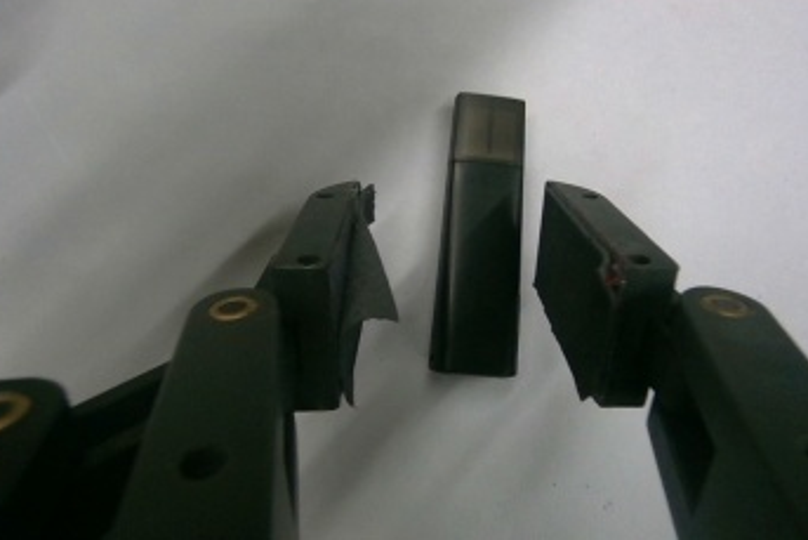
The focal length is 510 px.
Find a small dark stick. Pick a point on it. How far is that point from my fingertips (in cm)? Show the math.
Where the fingertips would meet: at (449, 235), depth ≈ 10.8 cm
Small dark stick: at (477, 246), depth ≈ 11.0 cm
Ahead = object depth − fingertip depth = 11.0 − 10.8 = 0.2 cm
Right of the fingertips ≈ 0.6 cm
Down from the fingertips ≈ 0.2 cm
Total distance = √(ahead² + right² + down²) = √(0.2² + 0.6² + 0.2²) = 0.7 cm
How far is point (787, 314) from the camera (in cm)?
12.6
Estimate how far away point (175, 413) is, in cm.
5.4
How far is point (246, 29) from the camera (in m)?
0.117
